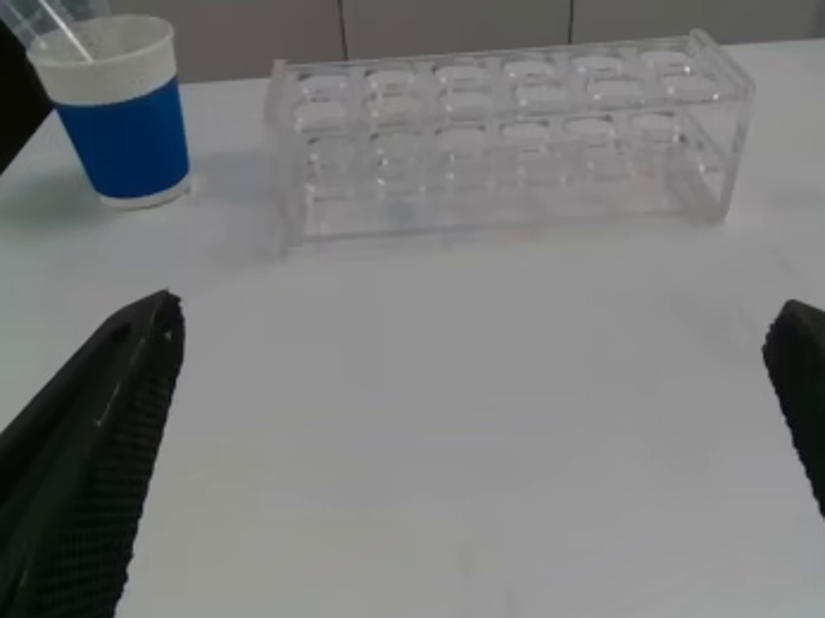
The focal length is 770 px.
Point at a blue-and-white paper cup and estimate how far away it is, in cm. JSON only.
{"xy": [112, 91], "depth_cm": 40.4}
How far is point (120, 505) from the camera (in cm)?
9.2
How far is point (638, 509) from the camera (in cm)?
27.2
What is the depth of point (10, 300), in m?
0.40
